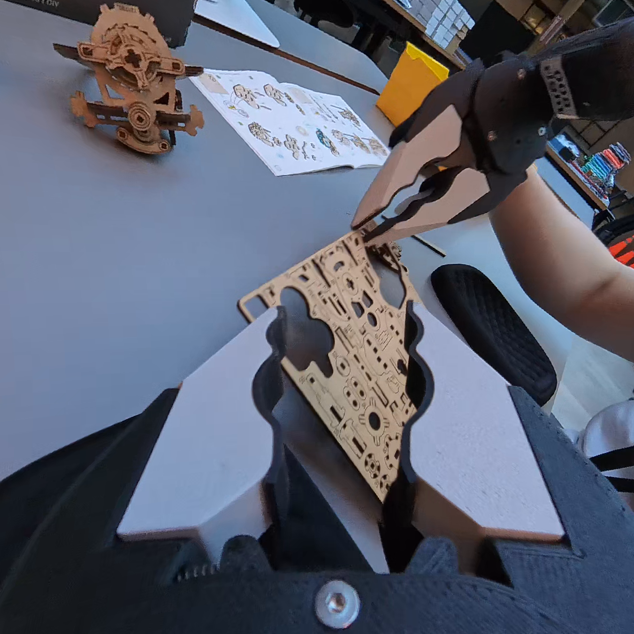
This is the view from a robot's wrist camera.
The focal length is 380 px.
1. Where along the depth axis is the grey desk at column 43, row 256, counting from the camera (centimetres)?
19.1 cm.
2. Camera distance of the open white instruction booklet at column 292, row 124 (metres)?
0.429 m.
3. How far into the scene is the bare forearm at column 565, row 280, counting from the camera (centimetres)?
42.9 cm.
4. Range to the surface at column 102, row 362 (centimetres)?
17.4 cm.
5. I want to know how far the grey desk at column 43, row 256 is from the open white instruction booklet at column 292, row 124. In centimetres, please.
31.6 cm.
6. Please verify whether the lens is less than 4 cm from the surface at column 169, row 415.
No.
